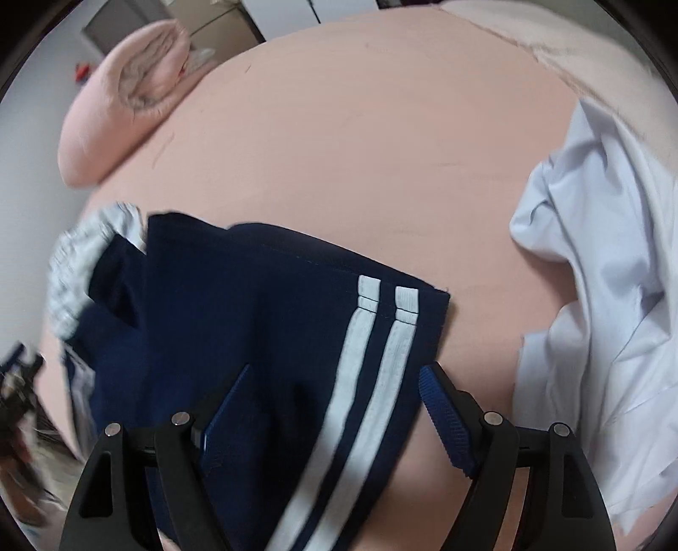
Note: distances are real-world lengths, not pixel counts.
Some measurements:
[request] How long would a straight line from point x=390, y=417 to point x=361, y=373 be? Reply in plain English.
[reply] As the crow flies, point x=390, y=417 to point x=361, y=373 is 2.9 centimeters.
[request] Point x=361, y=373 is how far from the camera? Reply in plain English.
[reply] By my estimate, point x=361, y=373 is 13.4 centimeters from the camera.
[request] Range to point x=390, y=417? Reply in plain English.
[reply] The camera depth at point x=390, y=417 is 12.3 centimeters.
